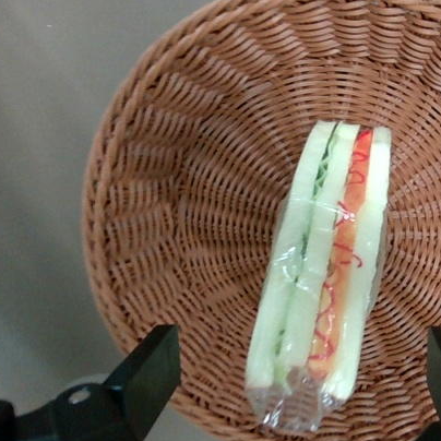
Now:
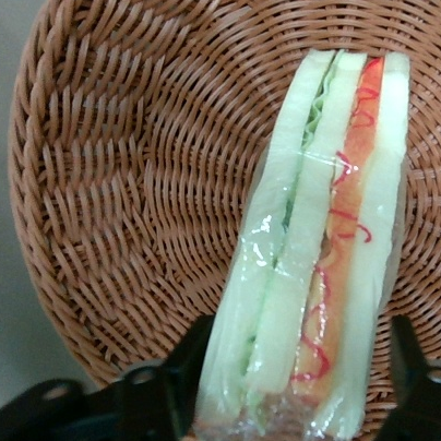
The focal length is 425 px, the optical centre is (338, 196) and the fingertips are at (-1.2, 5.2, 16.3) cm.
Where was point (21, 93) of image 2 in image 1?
[99, 145]
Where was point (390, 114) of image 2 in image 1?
[376, 174]
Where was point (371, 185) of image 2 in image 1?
[362, 226]
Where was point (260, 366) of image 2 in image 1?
[289, 349]
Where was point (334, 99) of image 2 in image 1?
[336, 161]
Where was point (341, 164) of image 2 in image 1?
[341, 211]
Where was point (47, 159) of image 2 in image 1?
[112, 195]
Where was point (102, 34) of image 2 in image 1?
[161, 103]
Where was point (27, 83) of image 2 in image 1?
[104, 138]
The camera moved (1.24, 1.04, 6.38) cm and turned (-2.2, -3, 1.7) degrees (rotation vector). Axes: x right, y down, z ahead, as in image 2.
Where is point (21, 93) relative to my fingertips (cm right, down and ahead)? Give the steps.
Match in image 1: (99, 145)
Lens distortion: small
Without the rotation = (99, 145) rotated by (2.2, 3, -1.7) degrees = (125, 137)
Shift in x = 125 − 21 = 104 px
Pixels from centre = 125 − 338 = -213 px
Depth = (focal length × move right − pixels from centre × move ahead) ÷ shift = (425 × 1.24 − (-213) × 6.38) ÷ 104 = (527 − (-1358.94)) ÷ 104 = 1885.94 ÷ 104 = 18.1 cm
Right of the camera ≈ -13.6 cm
Down from the camera ≈ -4.5 cm
Offset = (right, down, depth) − fingertips = (-13.6, -4.5, 18.1) − (-1.2, 5.2, 16.3) = (-12.4, -9.7, 1.8) cm
Between the fingers? no
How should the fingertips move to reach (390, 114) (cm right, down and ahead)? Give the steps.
Match in image 1: (376, 174)
Lens distortion: small
Without the rotation = (376, 174) rotated by (2.2, 3, -1.7) degrees = (398, 156)
Shift in y = 156 − 114 = 42 px
Pixels from centre = 156 − 196 = -40 px
Depth = (focal length × move down − pixels from centre × move ahead) ÷ shift = (425 × 1.04 − (-40) × 6.38) ÷ 42 = (442 − (-255.2)) ÷ 42 = 697.2 ÷ 42 = 16.6 cm
Right of the camera = (x − centre x) × depth ÷ focal length = (390 − 338) × 16.6 ÷ 425 = 2.0 cm
Down from the camera = (y − centre y) × depth ÷ focal length = (114 − 196) × 16.6 ÷ 425 = -3.2 cm
Offset = (right, down, depth) − fingertips = (2.0, -3.2, 16.6) − (-1.2, 5.2, 16.3) = (3.2, -8.4, 0.3) cm
Between the fingers? no
